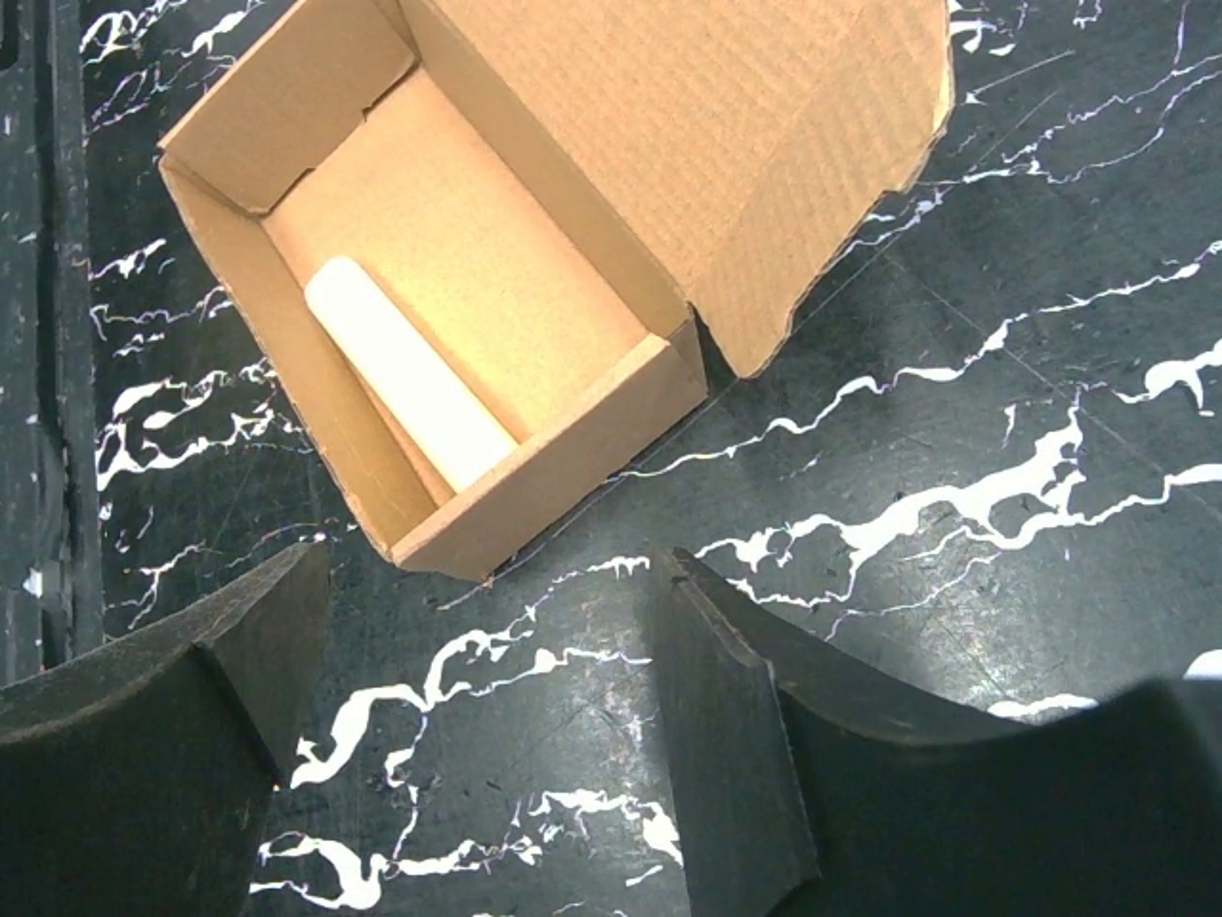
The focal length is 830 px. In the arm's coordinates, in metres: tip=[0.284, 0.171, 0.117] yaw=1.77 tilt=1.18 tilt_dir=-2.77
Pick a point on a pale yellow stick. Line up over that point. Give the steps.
Pale yellow stick: pixel (464, 440)
Where the gripper would land: (625, 615)
Gap right in the picture ≈ -0.043 m
Gap up in the picture ≈ 0.054 m
Picture right, in the arm's axes = (cos(yaw), sin(yaw)) = (cos(1.77), sin(1.77)) = (-0.198, 0.980)
Picture up, in the arm's axes = (-sin(yaw), cos(yaw)) = (-0.980, -0.198)
Move = gap right × picture right + gap up × picture up = -0.043 × (-0.198, 0.980) + 0.054 × (-0.980, -0.198) = (-0.044, -0.053) m
Target = tip + move = (0.284, 0.171) + (-0.044, -0.053) = (0.240, 0.118) m
Distance to move = √((-0.044)² + (-0.053)²) = 0.069 m
Lined up to begin with (within 0.02 m)? 0.069 ≥ 0.02, so no
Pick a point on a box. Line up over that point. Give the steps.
Box: pixel (587, 167)
Where the gripper would land: (625, 615)
Gap right in the picture ≈ 0.010 m (as if seen from straight overhead; perspective puts the point's pixel left of the landing spot)
Gap up in the picture ≈ 0.109 m
Picture right, in the arm's axes = (cos(yaw), sin(yaw)) = (cos(1.77), sin(1.77)) = (-0.198, 0.980)
Picture up, in the arm's axes = (-sin(yaw), cos(yaw)) = (-0.980, -0.198)
Move = gap right × picture right + gap up × picture up = 0.010 × (-0.198, 0.980) + 0.109 × (-0.980, -0.198) = (-0.109, -0.012) m
Target = tip + move = (0.284, 0.171) + (-0.109, -0.012) = (0.175, 0.159) m
Distance to move = √((-0.109)² + (-0.012)²) = 0.110 m
Lined up to begin with (within 0.02 m)? 0.110 ≥ 0.02, so no
